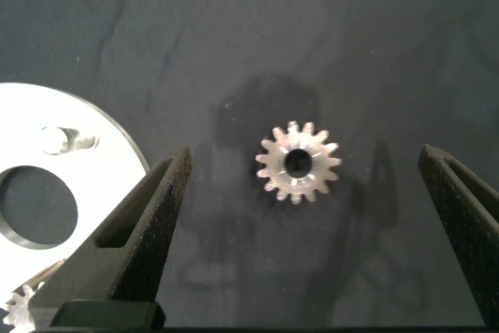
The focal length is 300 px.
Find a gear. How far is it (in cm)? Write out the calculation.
Location: (305, 166)
Endpoints: (262, 163), (340, 163)
Size in the image = 340 - 262 = 78 px
Actual size ≈ 4.0 cm
Depth = focal length * actual size / size in the image = 300 * 4.0 / 78 = 15.4 cm
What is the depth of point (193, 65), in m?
0.167
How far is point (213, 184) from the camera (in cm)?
18.0
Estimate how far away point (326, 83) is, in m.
0.170
